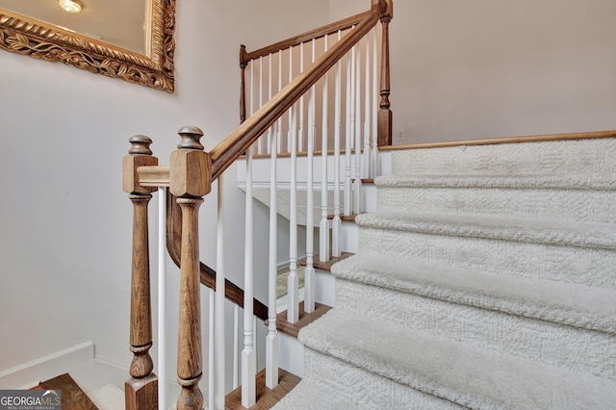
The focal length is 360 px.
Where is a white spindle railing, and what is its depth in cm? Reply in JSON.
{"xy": [271, 277], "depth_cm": 130.0}
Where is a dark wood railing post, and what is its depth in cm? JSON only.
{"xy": [243, 83], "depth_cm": 276.5}
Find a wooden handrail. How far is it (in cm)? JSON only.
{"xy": [302, 38], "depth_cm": 251.8}
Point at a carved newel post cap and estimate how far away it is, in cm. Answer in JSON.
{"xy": [190, 166], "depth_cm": 90.8}
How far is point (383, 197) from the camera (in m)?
1.820
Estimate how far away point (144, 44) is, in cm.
207.5
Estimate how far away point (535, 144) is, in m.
1.643
